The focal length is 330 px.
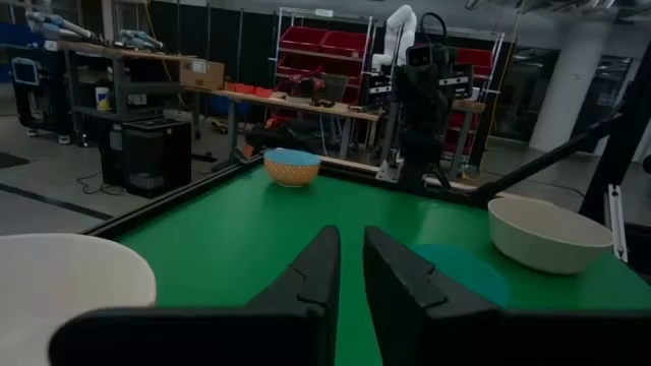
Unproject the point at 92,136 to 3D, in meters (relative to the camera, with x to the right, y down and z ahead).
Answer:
(-2.358, -0.493, 3.256)

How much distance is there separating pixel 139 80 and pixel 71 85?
56.3 cm

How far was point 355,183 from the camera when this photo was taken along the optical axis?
772 millimetres

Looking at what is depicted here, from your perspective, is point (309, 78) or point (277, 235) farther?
point (309, 78)

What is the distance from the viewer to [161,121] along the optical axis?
99.50 inches

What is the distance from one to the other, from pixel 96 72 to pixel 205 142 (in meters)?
1.207

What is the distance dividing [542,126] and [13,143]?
615.2cm

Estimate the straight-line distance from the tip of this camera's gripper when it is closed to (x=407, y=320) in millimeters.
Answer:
44

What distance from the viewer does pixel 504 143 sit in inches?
190.22

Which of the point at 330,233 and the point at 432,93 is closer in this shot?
the point at 330,233

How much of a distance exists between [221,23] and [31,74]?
80.38 inches

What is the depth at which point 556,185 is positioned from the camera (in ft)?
11.648

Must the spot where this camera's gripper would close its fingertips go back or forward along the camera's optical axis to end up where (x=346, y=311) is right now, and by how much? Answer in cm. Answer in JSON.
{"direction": "forward", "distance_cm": 24.9}

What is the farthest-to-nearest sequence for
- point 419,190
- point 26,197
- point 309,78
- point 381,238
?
1. point 309,78
2. point 26,197
3. point 419,190
4. point 381,238

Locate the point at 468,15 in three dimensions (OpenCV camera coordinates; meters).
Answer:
(1.792, -2.176, 4.170)

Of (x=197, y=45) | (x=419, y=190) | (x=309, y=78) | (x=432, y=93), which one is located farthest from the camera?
(x=197, y=45)

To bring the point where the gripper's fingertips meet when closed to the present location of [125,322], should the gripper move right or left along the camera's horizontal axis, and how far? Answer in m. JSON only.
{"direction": "left", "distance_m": 0.032}

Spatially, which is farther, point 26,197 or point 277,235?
point 26,197

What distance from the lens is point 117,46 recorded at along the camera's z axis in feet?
10.147

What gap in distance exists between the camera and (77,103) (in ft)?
10.046

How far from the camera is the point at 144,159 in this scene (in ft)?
7.854

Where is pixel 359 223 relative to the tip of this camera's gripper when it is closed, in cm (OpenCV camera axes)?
(4.4, 4.5, 46.0)

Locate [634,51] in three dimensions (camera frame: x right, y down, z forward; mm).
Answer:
(3861, -1700, 4119)

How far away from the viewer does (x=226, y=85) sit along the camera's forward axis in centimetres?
296.9

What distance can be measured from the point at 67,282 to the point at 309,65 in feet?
12.227

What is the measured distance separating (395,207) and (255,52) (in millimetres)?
3977

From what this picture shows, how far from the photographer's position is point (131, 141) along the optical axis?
2377 millimetres
